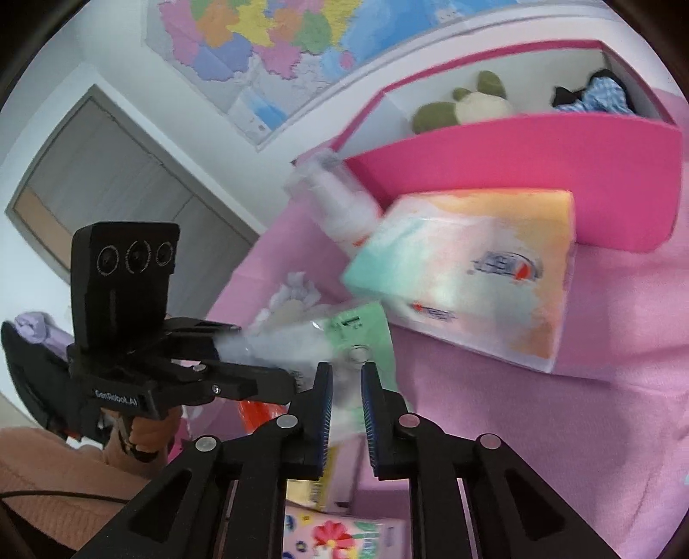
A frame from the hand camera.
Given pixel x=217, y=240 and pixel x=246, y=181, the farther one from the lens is pixel x=217, y=240.
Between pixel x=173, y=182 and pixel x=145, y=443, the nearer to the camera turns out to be pixel x=145, y=443.
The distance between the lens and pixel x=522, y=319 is 8 cm.
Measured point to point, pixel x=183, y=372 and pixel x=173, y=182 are 147 cm apart.
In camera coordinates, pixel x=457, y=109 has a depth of 20 cm.
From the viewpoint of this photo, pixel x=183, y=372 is 11 cm away.
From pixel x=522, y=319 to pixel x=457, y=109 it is 24 cm.
